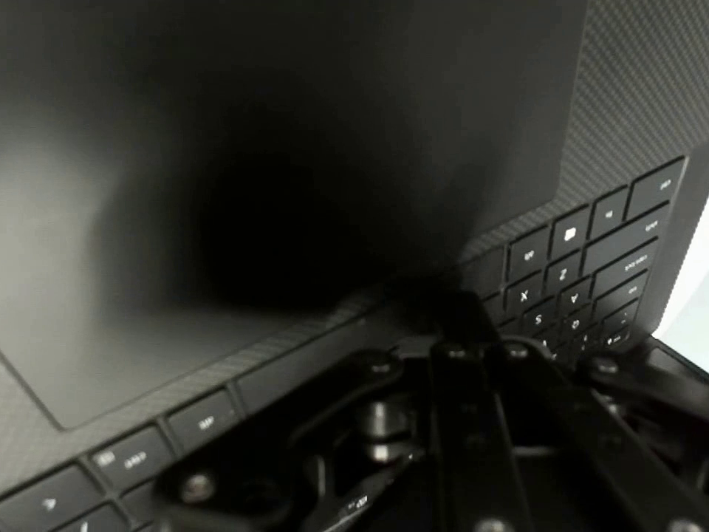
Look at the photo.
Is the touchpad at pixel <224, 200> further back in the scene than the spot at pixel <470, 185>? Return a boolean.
false

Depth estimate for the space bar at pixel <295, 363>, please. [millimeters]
151

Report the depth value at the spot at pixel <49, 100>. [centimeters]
8.7

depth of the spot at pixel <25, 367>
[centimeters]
10.9

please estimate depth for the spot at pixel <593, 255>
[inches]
8.0

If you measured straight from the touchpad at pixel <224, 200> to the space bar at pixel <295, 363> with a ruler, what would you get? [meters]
0.057

